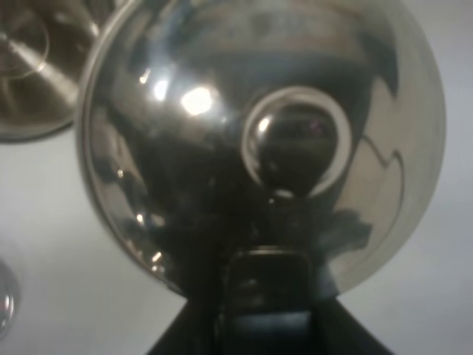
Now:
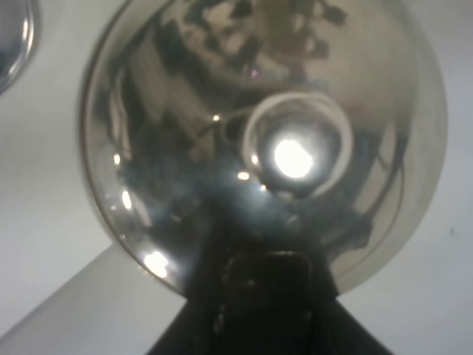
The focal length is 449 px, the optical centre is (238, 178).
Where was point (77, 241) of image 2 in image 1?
out of view
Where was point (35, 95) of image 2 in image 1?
[34, 321]
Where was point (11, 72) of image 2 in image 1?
[12, 314]
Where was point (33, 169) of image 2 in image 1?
out of view
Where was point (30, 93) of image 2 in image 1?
[31, 322]
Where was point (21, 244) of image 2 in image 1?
out of view
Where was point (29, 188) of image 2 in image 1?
out of view
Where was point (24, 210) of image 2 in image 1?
out of view
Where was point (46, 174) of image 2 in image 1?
out of view
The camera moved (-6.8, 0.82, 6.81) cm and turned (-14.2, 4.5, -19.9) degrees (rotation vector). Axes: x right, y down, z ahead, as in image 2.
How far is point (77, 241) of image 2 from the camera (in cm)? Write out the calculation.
Match in image 1: out of view, so can't triangulate
Estimated depth: about 32.8 cm
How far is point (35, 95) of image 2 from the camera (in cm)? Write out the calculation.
Match in image 1: (34, 321)
Lens distortion: small
With the camera's turn undone = (34, 321) rotated by (14.2, -4.5, 19.9) degrees = (-22, 127)
Disparity in x = -22 - 35 = -57 px
Pixels from centre = -22 - 238 = -260 px
Depth = (focal length * move right - pixels from centre * move ahead) / disparity = (449 * (-6.8) - (-260) * 6.81) / (-57) = (-3053.2 - (-1770.6)) / (-57) = -1282.6 / (-57) = 22.5 cm
